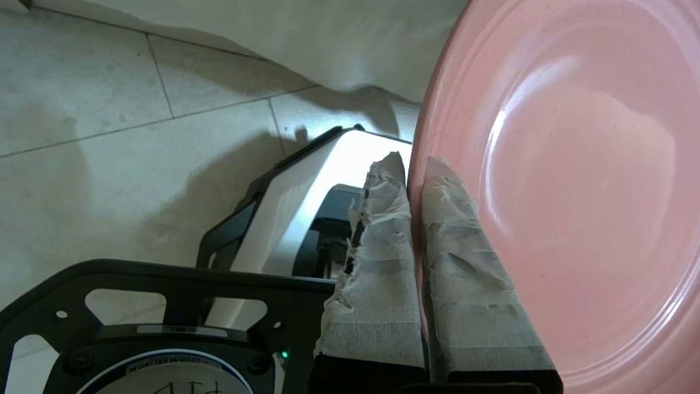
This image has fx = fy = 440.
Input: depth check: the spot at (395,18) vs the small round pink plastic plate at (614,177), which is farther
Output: spot at (395,18)
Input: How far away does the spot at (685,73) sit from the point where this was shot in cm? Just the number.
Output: 16.5
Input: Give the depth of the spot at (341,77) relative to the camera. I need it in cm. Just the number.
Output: 60.6
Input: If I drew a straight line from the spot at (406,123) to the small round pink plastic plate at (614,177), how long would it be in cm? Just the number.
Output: 82.3
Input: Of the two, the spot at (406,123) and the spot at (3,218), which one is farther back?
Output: spot at (406,123)
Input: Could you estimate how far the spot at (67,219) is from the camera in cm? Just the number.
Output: 78.8
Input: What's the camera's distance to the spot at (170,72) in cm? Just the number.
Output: 81.1
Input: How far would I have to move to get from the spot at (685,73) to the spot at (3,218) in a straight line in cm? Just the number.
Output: 93.4
